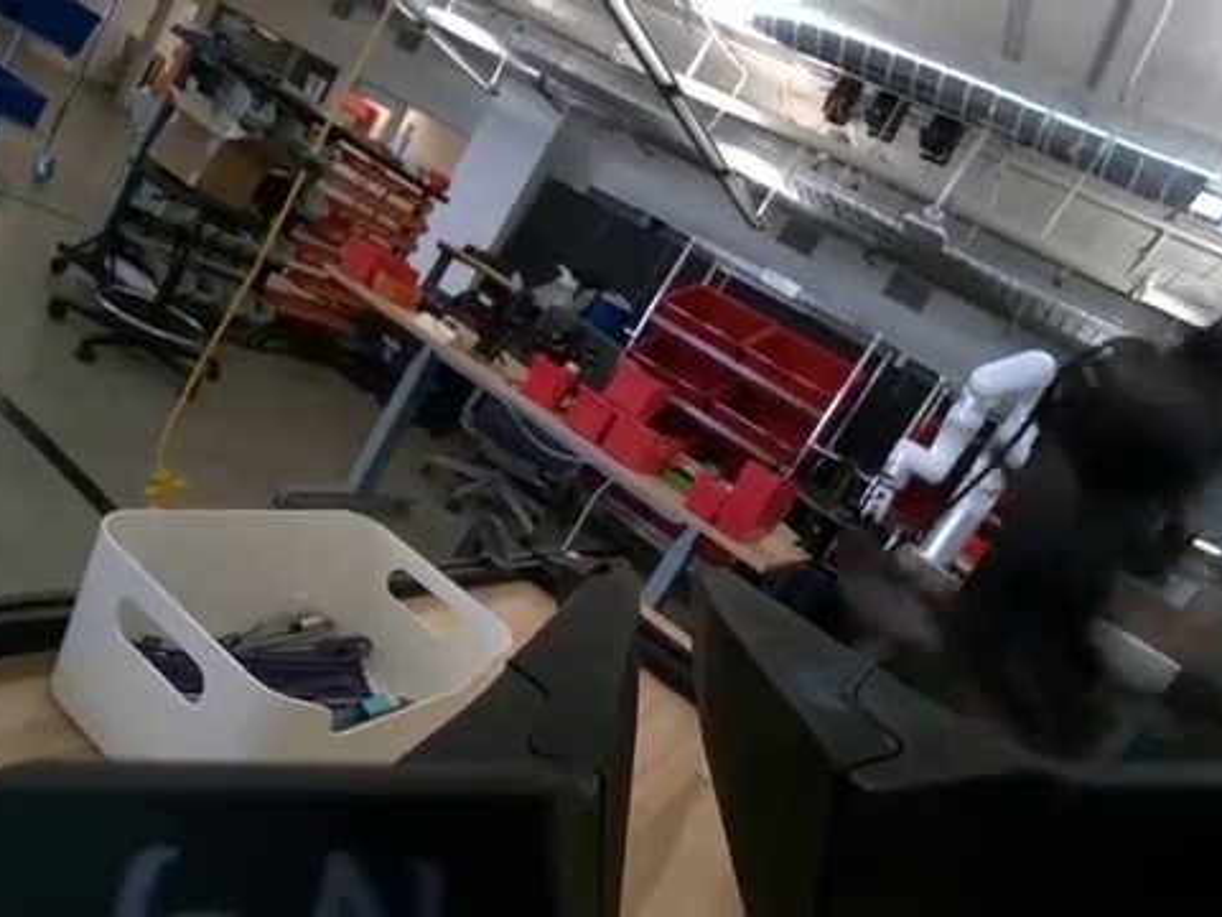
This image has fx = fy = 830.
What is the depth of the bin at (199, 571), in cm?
40.5
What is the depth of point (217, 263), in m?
3.601
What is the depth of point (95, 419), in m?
2.572
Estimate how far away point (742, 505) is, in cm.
225.4
